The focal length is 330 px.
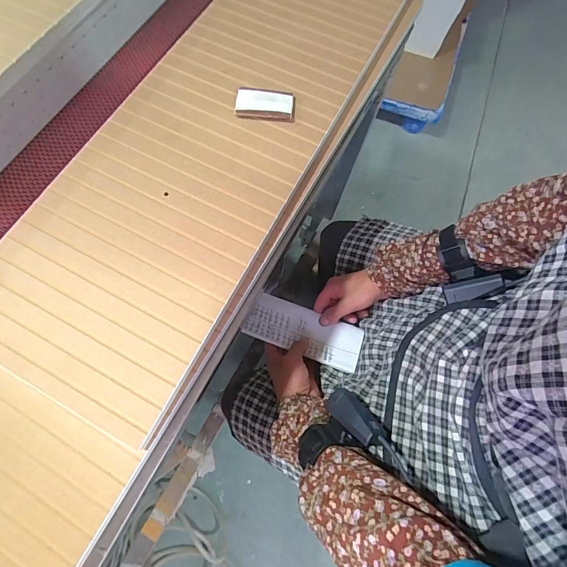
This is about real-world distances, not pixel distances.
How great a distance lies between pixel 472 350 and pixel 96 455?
1.235ft

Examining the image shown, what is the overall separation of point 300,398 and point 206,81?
405 mm

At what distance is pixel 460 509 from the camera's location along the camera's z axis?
1.112 feet

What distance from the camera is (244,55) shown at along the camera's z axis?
385 mm

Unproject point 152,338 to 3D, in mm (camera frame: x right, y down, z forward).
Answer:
(-115, 48, 288)

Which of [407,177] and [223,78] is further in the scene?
[407,177]

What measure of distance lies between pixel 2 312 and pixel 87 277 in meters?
0.08

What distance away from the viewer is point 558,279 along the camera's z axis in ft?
0.88

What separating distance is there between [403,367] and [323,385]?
128 mm

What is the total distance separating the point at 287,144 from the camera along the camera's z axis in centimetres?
35.5

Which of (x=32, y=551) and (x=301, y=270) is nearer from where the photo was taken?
(x=32, y=551)

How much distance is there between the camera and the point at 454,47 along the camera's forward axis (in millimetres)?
1078

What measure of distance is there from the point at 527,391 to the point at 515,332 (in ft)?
0.23

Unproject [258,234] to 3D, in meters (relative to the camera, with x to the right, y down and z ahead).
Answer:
(-0.024, -0.048, 0.323)

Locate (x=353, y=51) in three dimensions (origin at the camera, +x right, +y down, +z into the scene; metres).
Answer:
(0.082, -0.276, 0.389)

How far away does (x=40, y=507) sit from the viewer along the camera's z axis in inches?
10.20

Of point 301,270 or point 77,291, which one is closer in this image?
point 77,291

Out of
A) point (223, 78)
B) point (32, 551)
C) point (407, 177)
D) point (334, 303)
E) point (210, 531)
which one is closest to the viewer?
point (32, 551)

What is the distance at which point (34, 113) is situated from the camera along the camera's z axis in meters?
0.36

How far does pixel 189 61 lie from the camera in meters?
0.38

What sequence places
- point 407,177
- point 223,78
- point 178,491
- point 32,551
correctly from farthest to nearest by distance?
point 407,177, point 178,491, point 223,78, point 32,551

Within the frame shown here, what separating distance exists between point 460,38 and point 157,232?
1.32m

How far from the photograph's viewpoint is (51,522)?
10.09 inches
